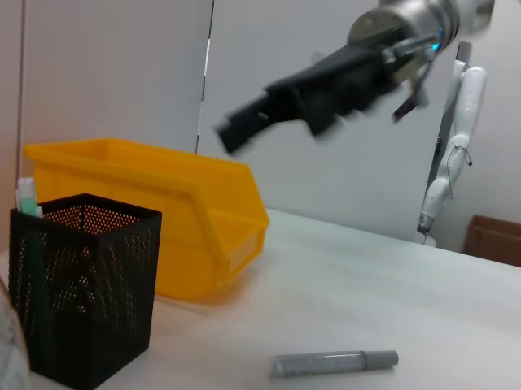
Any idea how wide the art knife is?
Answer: 16 mm
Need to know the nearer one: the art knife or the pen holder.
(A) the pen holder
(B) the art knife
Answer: A
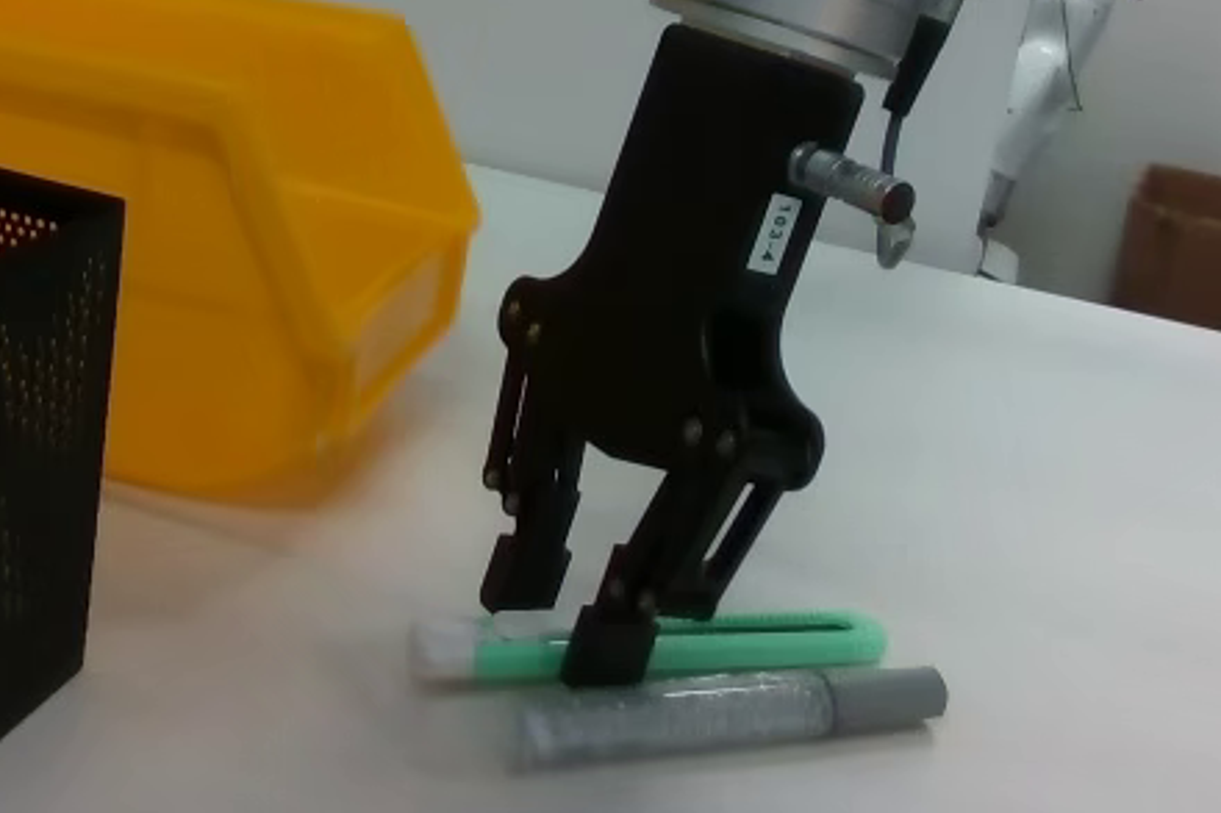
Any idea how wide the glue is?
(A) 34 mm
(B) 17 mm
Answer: B
